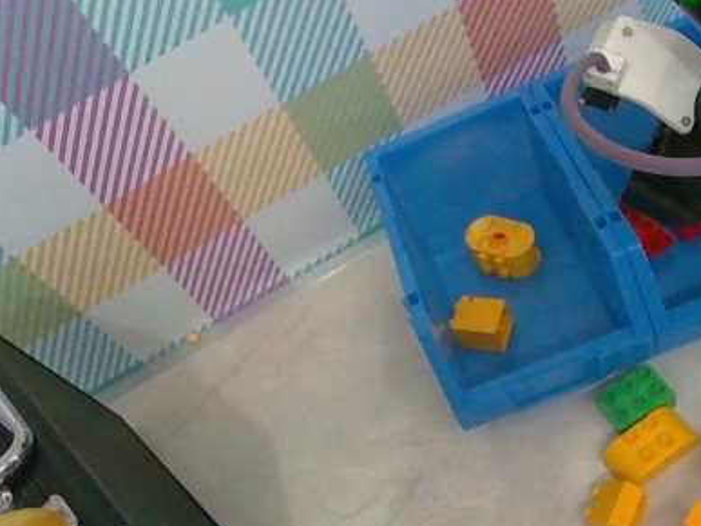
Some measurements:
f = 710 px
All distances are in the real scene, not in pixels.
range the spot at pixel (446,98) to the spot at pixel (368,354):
251 mm
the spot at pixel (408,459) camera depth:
557 mm
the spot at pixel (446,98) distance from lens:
673 mm
